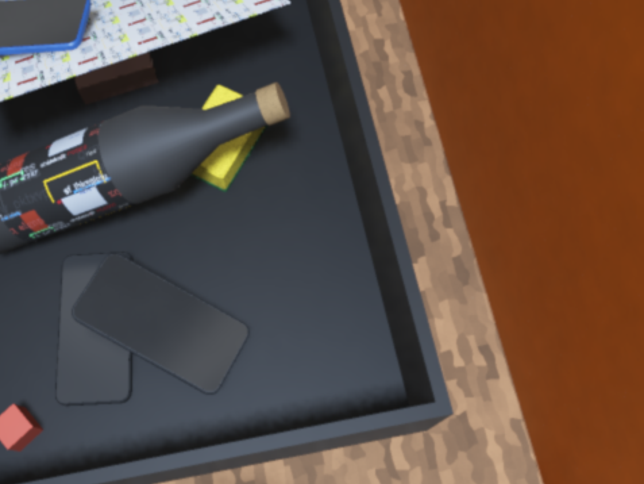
[request] Relative to the camera, is point 502,134 nearer than the block @ 16,427?
[reply] No
[request] From this vantage point, how far off is point 272,107?
[reply] 569 millimeters
[request] camera-to-point 448,143 minus camera-to-bottle @ 103,169?
[reply] 906 millimeters
[request] Which is at a greater distance from the camera, point 31,130 or point 165,400?
[reply] Point 31,130
[request] Can you tell how far the phone @ 14,27 is from the camera?
[reply] 640 millimeters
[request] I'd like the distance from the camera to point 51,237.
[reply] 670 millimeters
[request] From point 31,130, how far is the phone @ 14,27?
[reply] 110 millimeters
